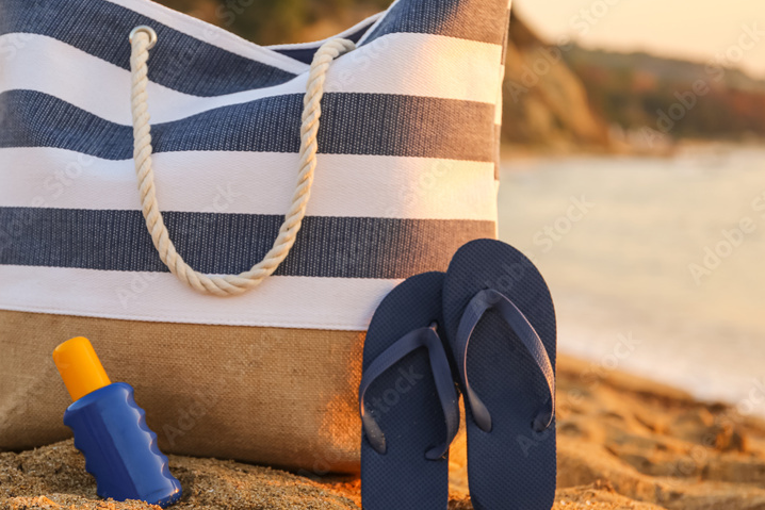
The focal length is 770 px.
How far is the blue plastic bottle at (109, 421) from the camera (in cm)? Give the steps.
Edges: (73, 337), (156, 504)
Actual size: about 30.7 cm
Size in pixels = sqrt((156 - 73)^2 + (504 - 337)^2) = 186 px
Depth = focal length * actual size / size in pixels = 770 * 30.7 / 186 = 127.1 cm
